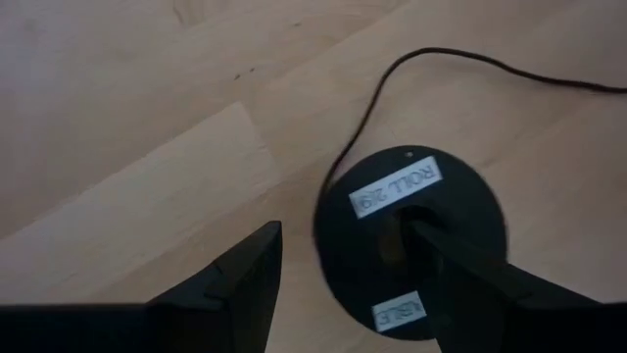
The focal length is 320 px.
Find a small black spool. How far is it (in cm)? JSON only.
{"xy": [454, 204], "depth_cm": 10.7}
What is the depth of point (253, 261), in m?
0.074
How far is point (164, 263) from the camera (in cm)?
14.2
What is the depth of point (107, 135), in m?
0.145
